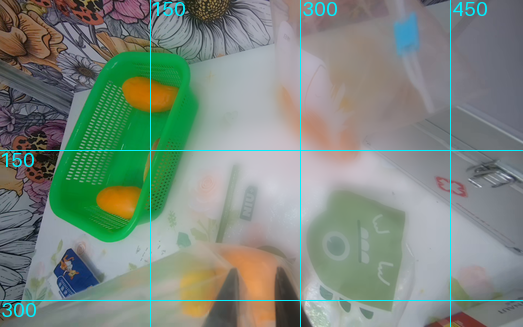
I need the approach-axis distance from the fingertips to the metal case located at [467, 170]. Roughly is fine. 133 millimeters
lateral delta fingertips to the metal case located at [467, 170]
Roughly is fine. right by 247 millimeters
